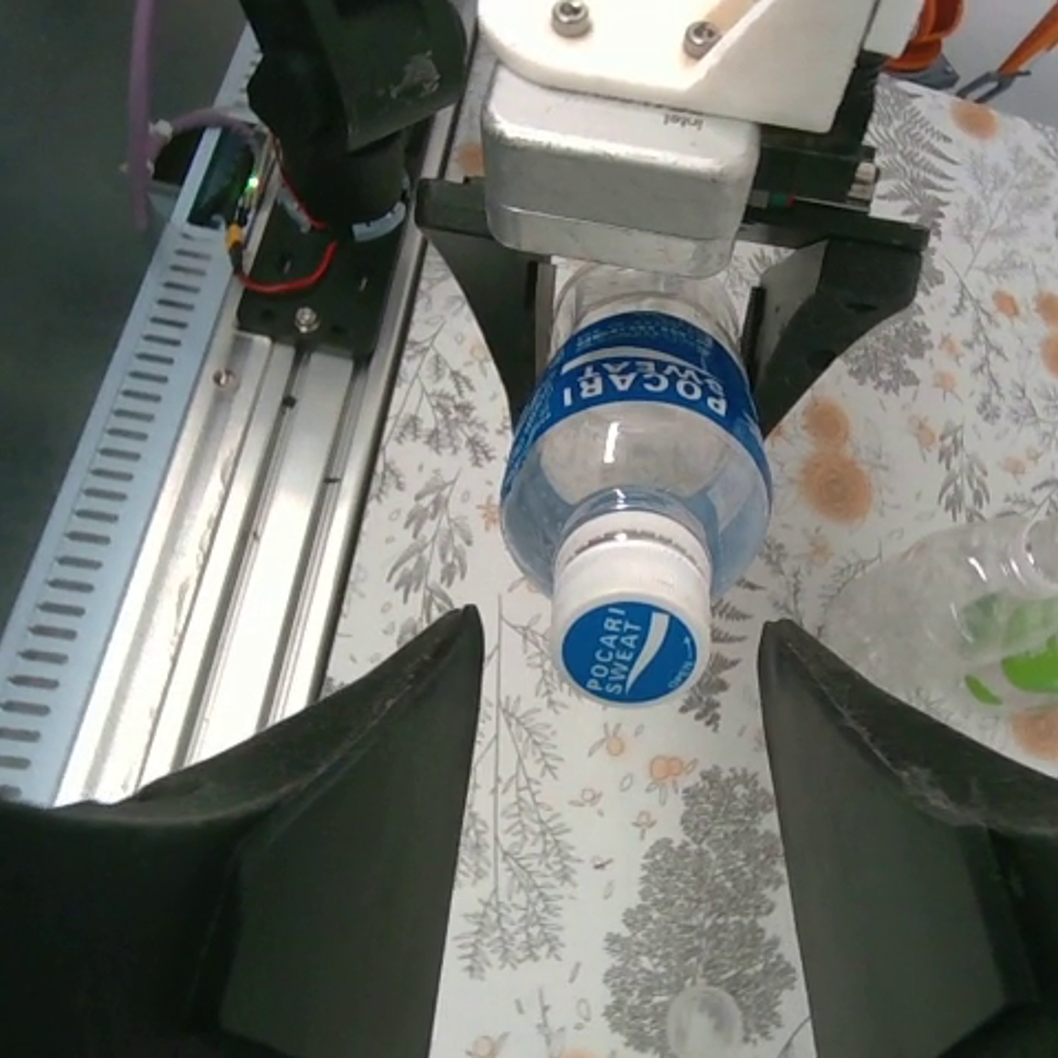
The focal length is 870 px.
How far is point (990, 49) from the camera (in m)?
0.709
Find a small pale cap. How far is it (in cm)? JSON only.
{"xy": [702, 1019], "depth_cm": 38.1}
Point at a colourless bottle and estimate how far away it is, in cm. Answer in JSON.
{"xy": [957, 578], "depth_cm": 36.6}
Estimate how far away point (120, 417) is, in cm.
41.7
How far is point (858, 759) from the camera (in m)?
0.088
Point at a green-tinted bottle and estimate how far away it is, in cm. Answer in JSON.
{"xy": [1056, 644], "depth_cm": 38.9}
